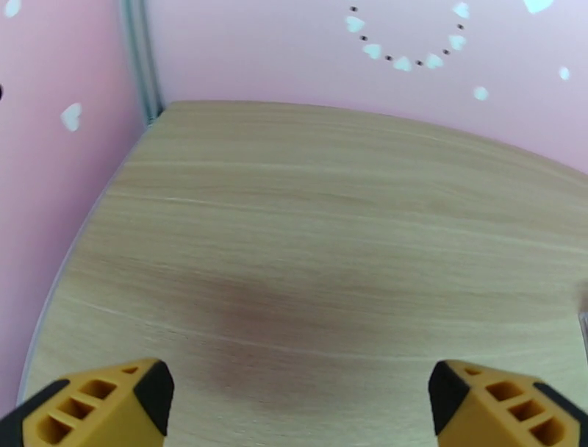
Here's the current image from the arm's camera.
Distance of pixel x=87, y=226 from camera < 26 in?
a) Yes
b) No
a)
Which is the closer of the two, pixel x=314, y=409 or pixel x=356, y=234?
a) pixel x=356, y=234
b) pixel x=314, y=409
b)
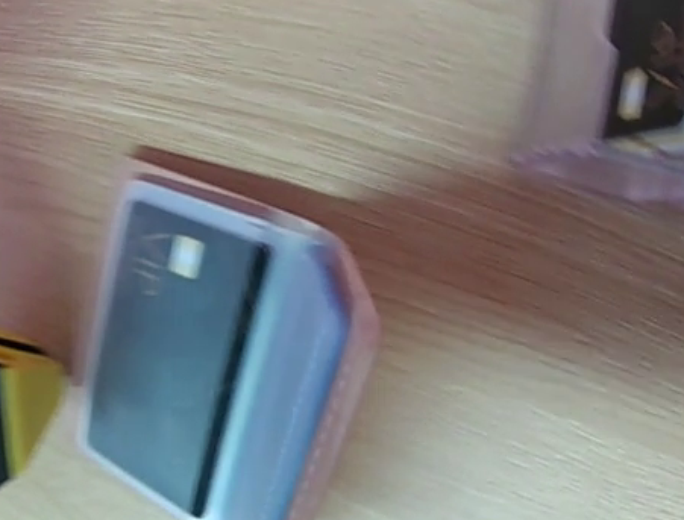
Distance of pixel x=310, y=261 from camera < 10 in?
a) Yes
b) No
a)
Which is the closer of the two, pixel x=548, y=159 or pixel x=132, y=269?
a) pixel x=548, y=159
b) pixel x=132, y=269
a)
